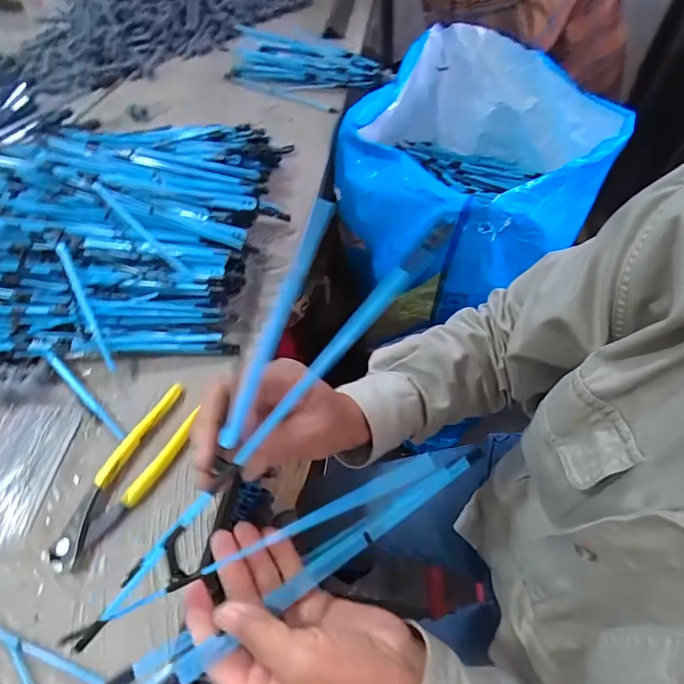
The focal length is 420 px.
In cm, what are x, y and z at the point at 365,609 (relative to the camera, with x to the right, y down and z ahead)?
(1.4, 15.9, 25.0)

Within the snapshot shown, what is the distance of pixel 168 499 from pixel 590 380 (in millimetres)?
335

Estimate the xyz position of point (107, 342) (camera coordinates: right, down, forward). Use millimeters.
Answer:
(-237, 0, 425)

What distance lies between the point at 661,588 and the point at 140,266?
18.61 inches

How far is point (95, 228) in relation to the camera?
43.6cm

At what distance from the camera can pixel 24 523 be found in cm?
35.4

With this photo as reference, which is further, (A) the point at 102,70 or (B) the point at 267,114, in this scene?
(A) the point at 102,70

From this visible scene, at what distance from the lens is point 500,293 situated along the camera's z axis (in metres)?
0.399

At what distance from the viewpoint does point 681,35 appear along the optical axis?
1.094 metres

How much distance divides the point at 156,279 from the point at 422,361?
11.10 inches

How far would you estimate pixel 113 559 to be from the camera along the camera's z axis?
33.5 cm

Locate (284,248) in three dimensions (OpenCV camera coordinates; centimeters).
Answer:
(-7.1, -11.5, 51.8)

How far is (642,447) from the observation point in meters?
0.227

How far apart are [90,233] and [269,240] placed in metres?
0.194

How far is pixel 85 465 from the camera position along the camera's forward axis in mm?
379

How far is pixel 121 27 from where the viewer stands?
0.795 metres

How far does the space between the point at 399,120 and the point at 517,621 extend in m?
0.770

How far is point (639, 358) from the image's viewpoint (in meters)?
0.230

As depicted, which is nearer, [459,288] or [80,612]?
[80,612]

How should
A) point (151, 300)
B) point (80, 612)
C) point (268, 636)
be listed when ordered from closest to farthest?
point (268, 636) → point (80, 612) → point (151, 300)

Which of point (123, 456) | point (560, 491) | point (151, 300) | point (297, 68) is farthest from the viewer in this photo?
point (297, 68)

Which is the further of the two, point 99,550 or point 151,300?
point 151,300

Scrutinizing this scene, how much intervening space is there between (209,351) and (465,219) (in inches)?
12.58
